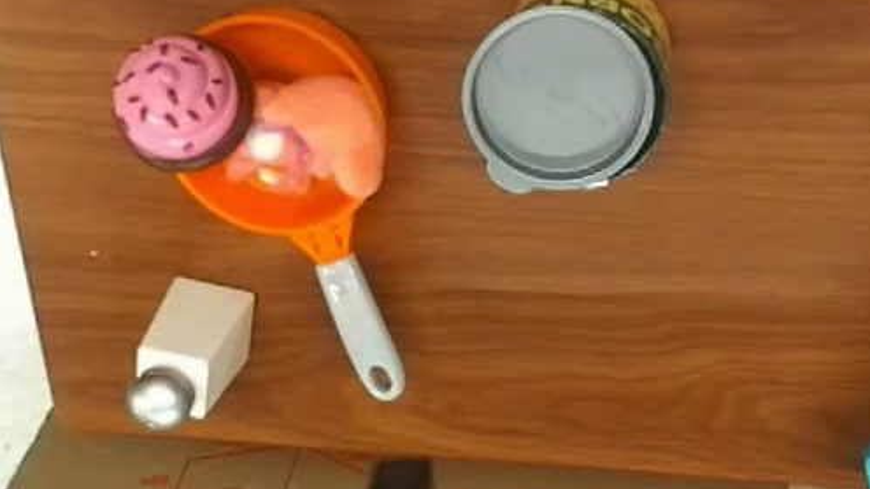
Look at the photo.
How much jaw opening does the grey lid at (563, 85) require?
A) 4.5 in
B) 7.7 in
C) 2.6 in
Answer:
C)
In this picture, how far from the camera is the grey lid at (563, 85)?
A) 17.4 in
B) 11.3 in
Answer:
A)
